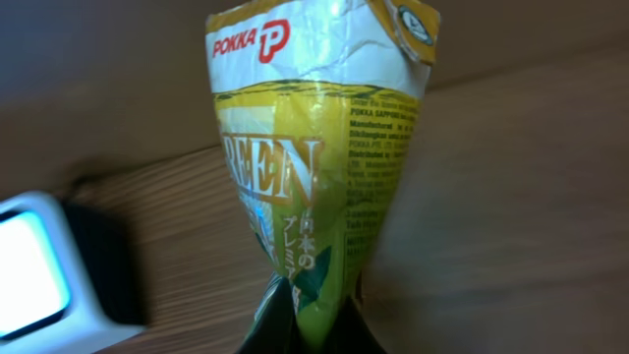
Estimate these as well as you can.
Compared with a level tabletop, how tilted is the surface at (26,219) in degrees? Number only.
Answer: 15
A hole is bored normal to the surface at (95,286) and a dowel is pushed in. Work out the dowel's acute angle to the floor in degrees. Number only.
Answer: 7
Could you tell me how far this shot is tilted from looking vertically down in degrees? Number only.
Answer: 21
